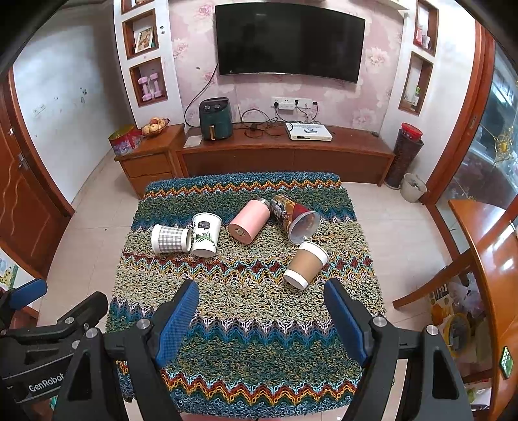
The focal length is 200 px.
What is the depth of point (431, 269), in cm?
109.2
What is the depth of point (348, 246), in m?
0.469
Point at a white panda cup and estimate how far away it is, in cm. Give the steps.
Location: (207, 224)
Edges: (206, 257), (207, 212)
Span in the image = √((207 - 206)² + (257 - 212)²) = 45 px
Real span ≈ 10.2 cm
Distance from the camera = focal length × real span / span in the image = 200 × 10.2 / 45 = 45.3 cm
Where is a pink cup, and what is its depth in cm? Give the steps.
Location: (254, 215)
Edges: (236, 239), (265, 199)
Span in the image = √((265 - 236)² + (239 - 199)²) = 49 px
Real span ≈ 11.8 cm
Distance from the camera = focal length × real span / span in the image = 200 × 11.8 / 49 = 48.2 cm
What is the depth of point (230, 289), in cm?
40.8
